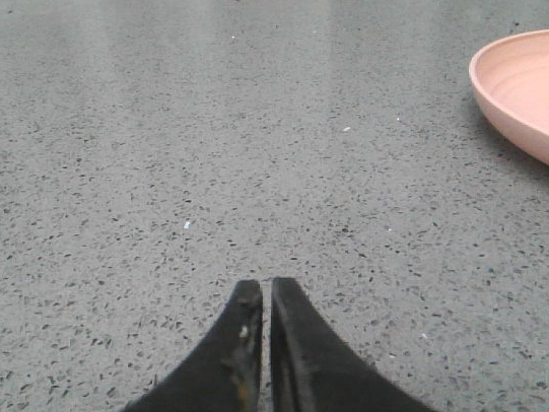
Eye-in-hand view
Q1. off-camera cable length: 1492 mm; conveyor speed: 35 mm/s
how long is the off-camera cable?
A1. The off-camera cable is 1492 mm long.

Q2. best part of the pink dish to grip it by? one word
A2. Rim

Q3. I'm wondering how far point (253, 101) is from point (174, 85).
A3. Around 6.6 cm.

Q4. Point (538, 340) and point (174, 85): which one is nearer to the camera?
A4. Point (538, 340), it seems.

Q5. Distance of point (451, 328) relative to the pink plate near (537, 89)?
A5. I'd say 21.0 cm.

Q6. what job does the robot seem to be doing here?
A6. It's not clear from this frame, since the gripper isn't holding anything visible.

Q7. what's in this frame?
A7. A speckled grey surface with a pink, rimmed dish partly visible at the right edge and a dark, blurry gripper-like shape at the bottom.

